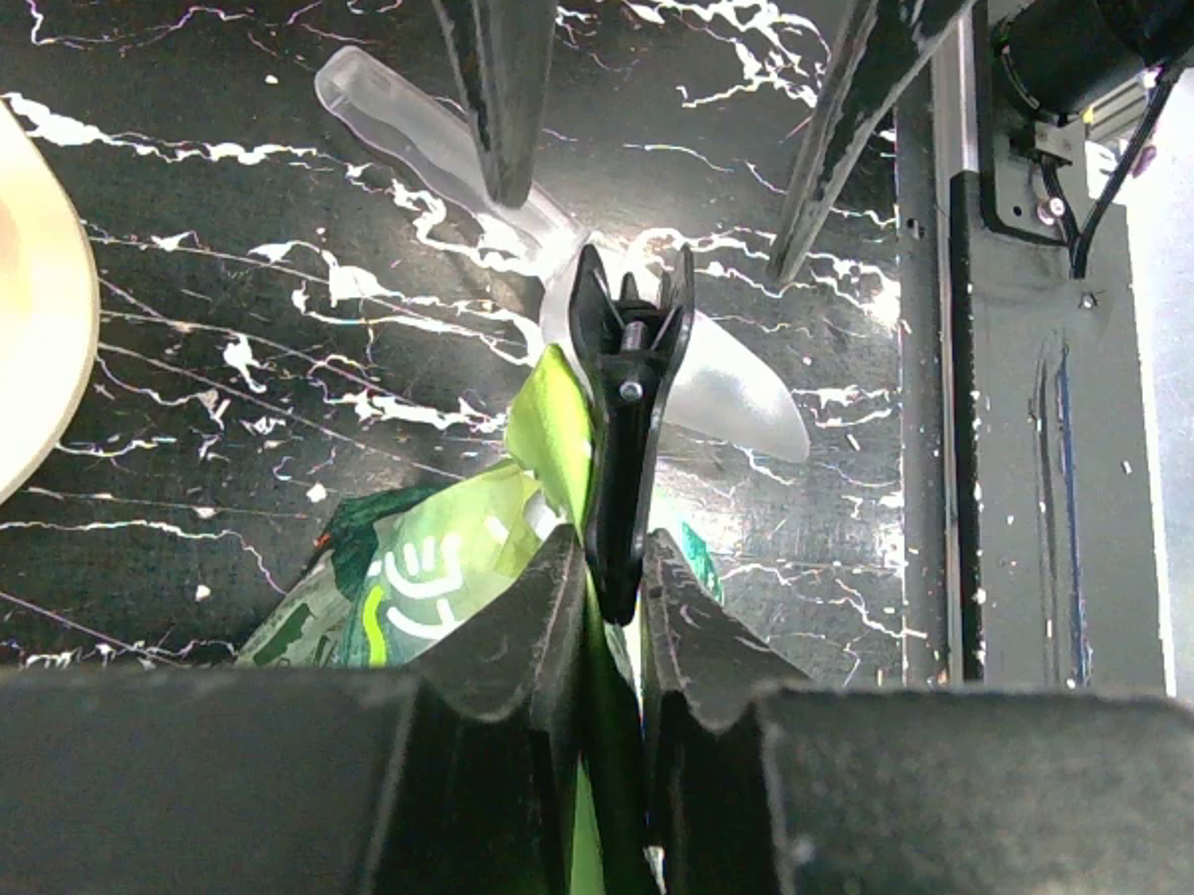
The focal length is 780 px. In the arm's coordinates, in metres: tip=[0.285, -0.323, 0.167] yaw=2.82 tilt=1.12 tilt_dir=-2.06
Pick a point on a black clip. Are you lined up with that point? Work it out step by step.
Black clip: pixel (629, 391)
Where the gripper would land if it went straight down: (611, 548)
Offset right in the picture ≈ -0.001 m
Offset up in the picture ≈ 0.027 m
Picture right, in the arm's axes = (cos(yaw), sin(yaw)) = (cos(2.82), sin(2.82)) = (-0.949, 0.316)
Picture up, in the arm's axes = (-sin(yaw), cos(yaw)) = (-0.316, -0.949)
Move = offset right × picture right + offset up × picture up = -0.001 × (-0.949, 0.316) + 0.027 × (-0.316, -0.949) = (-0.008, -0.026) m
New position = tip + move = (0.285, -0.323) + (-0.008, -0.026) = (0.277, -0.349) m
Length of the move = √((-0.008)² + (-0.026)²) = 0.027 m
Lined up (within 0.02 m)? 0.027 ≥ 0.02, so no
